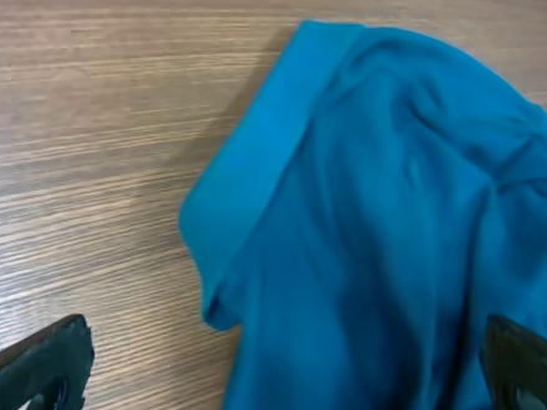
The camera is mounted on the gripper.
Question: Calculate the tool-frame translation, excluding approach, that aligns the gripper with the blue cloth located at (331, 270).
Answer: right: 0.023m / down: 0.064m

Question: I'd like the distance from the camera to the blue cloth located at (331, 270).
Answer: 0.221m

